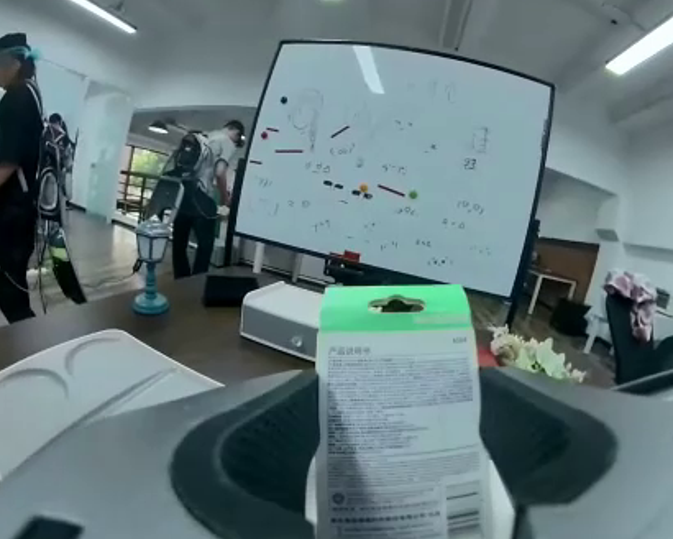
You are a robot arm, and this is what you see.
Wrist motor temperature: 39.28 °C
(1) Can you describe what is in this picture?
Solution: A gripper camera view shows a printed package with a green top held above a table, with a large whiteboard and two people wearing backpack-like gear in the room behind.
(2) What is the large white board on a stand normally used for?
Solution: It is used for writing and drawing with markers that can be wiped off.
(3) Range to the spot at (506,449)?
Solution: 6.1cm
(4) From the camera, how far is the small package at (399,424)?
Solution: 8.9cm
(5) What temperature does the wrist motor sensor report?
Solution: 39.28 °C
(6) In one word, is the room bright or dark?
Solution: Bright
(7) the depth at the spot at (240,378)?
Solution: 37.4cm
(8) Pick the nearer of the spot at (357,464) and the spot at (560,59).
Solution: The spot at (357,464)
